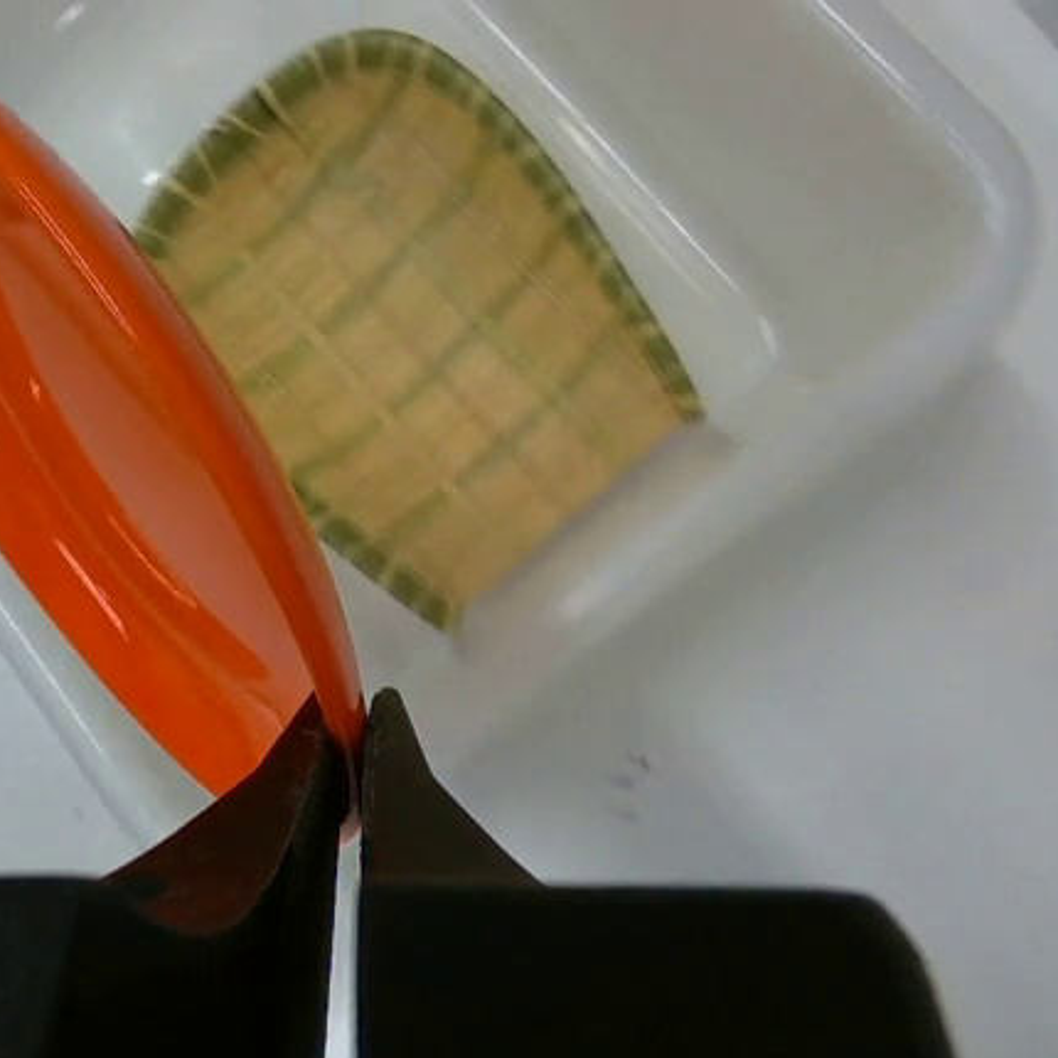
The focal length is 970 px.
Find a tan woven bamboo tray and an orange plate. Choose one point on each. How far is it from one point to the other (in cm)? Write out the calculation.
Tan woven bamboo tray: pixel (453, 367), depth ≈ 37.4 cm
Orange plate: pixel (47, 367), depth ≈ 18.5 cm
Offset across the image ≈ 9.9 cm
Depth offset = 37.4 − 18.5 = 18.9 cm
Distance = √(offset across the image² + depth offset²) = √(9.9² + 18.9²) = 21.3 cm
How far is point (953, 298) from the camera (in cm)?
32.3
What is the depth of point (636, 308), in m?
0.349
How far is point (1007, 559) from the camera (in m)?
0.358
